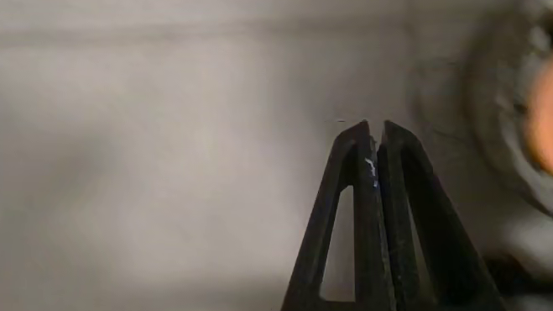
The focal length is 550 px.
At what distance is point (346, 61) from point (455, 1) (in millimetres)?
176

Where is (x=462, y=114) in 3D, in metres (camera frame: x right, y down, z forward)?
(0.254, -0.056, 0.730)

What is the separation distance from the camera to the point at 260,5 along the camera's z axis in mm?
710

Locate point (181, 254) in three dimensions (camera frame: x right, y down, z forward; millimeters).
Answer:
(-121, 126, 713)

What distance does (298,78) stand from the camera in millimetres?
718

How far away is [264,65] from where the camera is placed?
71.3 cm

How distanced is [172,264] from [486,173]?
1.456ft

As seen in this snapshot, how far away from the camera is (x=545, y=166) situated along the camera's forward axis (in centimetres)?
37.0

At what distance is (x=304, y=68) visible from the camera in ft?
2.36

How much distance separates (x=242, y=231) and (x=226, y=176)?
0.07 m

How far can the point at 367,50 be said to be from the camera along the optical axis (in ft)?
2.38

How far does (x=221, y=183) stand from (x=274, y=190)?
2.75 inches

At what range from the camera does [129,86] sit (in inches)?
27.44

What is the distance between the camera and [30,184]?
2.263ft

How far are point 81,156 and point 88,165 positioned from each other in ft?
0.04

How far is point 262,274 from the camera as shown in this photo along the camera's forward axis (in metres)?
0.73

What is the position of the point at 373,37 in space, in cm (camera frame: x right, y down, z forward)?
(12.9, -15.8, 72.6)

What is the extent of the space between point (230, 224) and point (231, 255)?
42mm
